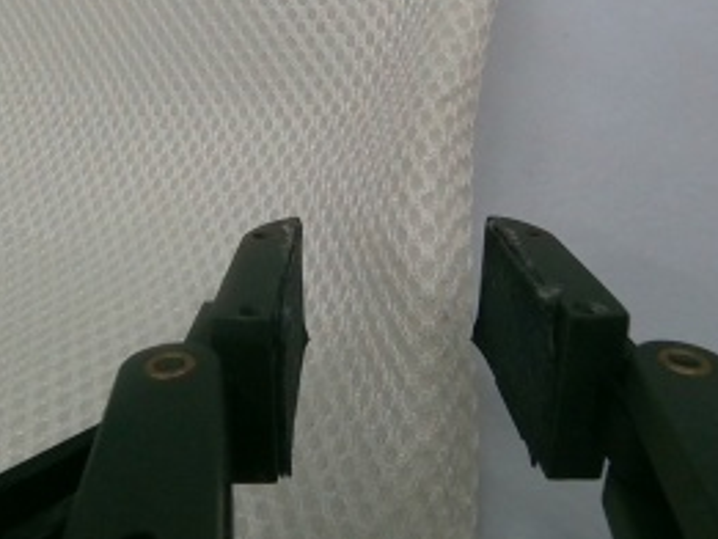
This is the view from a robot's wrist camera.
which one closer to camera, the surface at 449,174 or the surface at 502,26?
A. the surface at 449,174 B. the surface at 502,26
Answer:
A
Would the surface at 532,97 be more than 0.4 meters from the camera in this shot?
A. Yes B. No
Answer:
B
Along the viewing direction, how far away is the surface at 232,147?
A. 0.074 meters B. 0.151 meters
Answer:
B
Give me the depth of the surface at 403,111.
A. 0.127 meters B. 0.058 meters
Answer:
A
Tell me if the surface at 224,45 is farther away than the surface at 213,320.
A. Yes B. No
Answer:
A
